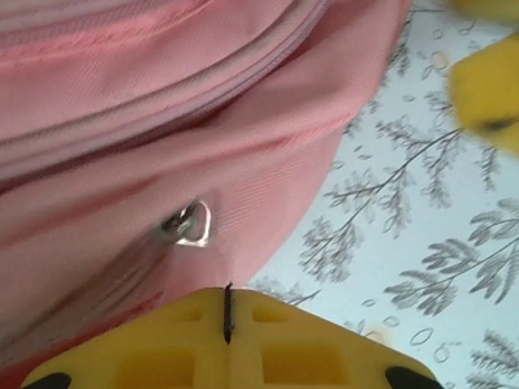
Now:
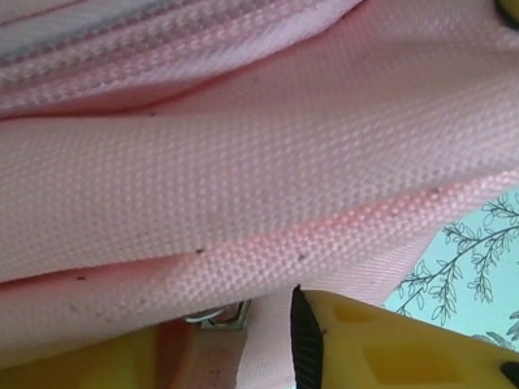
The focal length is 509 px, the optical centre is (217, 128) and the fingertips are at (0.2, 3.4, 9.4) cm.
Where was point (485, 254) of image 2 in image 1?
[439, 156]
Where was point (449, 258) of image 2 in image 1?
[398, 164]
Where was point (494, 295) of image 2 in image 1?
[453, 200]
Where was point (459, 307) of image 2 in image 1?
[414, 216]
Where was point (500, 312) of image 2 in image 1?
[459, 217]
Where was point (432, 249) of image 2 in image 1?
[377, 156]
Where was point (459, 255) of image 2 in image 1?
[410, 160]
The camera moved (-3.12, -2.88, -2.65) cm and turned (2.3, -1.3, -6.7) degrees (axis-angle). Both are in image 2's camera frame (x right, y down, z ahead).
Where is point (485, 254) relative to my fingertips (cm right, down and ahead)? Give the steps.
Match in image 1: (439, 156)
Lens distortion: small
Without the rotation = (439, 156) rotated by (-2.3, 1.3, 6.7) degrees = (448, 204)
Shift in y = 204 − 254 = -50 px
Pixels from centre = 204 − 128 = 76 px
Depth = (focal length × move down − pixels from centre × move ahead) / shift = (509 × (-2.88) − 76 × (-2.65)) / (-50) = (-1465.92 − (-201.4)) / (-50) = -1264.52 / (-50) = 25.3 cm
Right of the camera ≈ 13.4 cm
Down from the camera ≈ 6.4 cm
From the fingertips = (right, down, depth) − fingertips = (13.4, 6.4, 25.3) − (0.2, 3.4, 9.4) = (13.2, 3.0, 15.9) cm
Between the fingers? no
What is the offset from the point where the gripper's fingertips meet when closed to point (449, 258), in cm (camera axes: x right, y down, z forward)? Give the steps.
Match in image 1: (398, 164)
Lens distortion: small
Without the rotation = (398, 164) rotated by (-2.3, 1.3, 6.7) degrees = (405, 207)
Shift in y = 207 − 258 = -51 px
Pixels from centre = 207 − 128 = 79 px
Depth = (focal length × move down − pixels from centre × move ahead) / shift = (509 × (-2.88) − 79 × (-2.65)) / (-51) = (-1465.92 − (-209.35)) / (-51) = -1256.57 / (-51) = 24.6 cm
Right of the camera ≈ 11.4 cm
Down from the camera ≈ 6.4 cm
From the fingertips = (right, down, depth) − fingertips = (11.4, 6.4, 24.6) − (0.2, 3.4, 9.4) = (11.2, 3.0, 15.2) cm
Between the fingers? no
